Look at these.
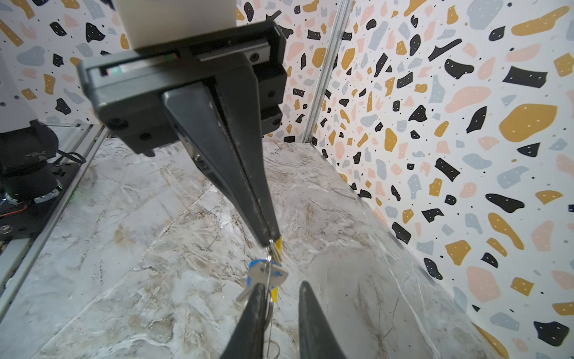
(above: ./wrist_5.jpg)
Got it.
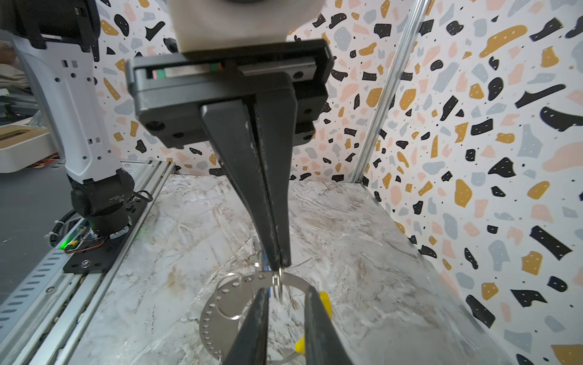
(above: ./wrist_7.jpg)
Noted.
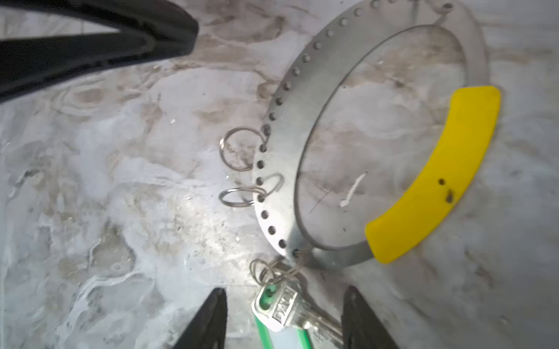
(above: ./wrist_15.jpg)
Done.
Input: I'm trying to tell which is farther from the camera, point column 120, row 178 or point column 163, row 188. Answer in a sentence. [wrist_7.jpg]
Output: For point column 120, row 178 versus point column 163, row 188, the deeper object is point column 163, row 188.
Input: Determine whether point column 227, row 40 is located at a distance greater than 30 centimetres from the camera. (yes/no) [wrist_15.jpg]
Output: no
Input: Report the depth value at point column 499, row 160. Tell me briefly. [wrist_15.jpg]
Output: Point column 499, row 160 is at a depth of 10.5 centimetres.
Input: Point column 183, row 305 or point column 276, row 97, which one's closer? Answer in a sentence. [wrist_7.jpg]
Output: Of point column 276, row 97 and point column 183, row 305, nearest the camera position is point column 276, row 97.
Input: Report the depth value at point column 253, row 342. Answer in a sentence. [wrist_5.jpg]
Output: The distance from the camera to point column 253, row 342 comes out to 6.2 centimetres.
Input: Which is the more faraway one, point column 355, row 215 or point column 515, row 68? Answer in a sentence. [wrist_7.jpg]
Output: Measured from the camera, the farther of point column 355, row 215 and point column 515, row 68 is point column 355, row 215.
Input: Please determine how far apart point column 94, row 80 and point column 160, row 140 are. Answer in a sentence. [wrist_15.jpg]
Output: Point column 160, row 140 lies at a distance from point column 94, row 80 of about 7.1 centimetres.
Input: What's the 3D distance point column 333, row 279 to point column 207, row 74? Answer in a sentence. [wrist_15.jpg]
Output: Point column 333, row 279 and point column 207, row 74 sit about 12.4 centimetres from each other.
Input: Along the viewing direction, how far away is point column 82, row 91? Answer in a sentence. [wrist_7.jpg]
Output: The distance between the lens and point column 82, row 91 is 30.7 centimetres.
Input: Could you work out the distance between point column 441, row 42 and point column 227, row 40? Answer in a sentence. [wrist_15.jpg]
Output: The vector from point column 441, row 42 to point column 227, row 40 has a length of 11.0 centimetres.
